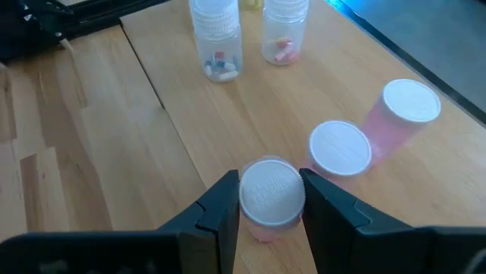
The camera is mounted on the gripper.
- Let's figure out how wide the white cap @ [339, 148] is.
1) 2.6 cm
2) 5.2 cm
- 1)
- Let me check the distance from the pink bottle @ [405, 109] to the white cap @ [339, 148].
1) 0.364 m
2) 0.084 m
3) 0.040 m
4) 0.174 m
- 3)
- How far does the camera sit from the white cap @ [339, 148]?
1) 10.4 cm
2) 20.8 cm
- 1)
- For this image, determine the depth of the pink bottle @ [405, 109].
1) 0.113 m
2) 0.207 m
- 1)
